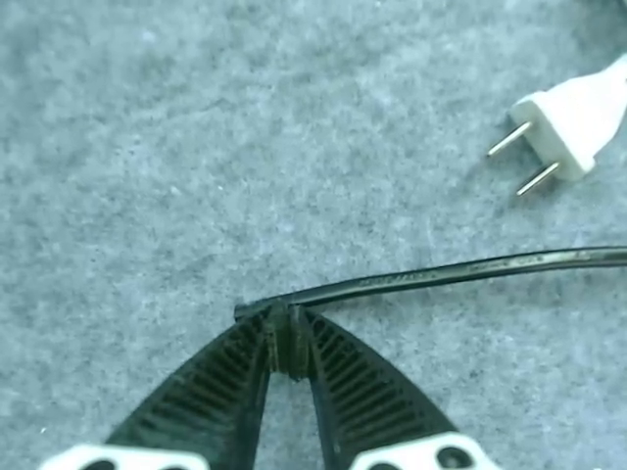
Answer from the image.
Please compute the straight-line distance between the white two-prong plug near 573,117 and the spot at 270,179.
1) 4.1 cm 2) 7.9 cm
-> 2
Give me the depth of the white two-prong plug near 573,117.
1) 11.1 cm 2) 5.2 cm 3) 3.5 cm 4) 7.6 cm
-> 1
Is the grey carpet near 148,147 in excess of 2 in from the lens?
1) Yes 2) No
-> 1
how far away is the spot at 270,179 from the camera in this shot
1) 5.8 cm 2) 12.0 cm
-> 2
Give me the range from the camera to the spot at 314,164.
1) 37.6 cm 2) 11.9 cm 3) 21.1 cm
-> 2
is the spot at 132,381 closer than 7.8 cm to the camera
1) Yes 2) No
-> 2
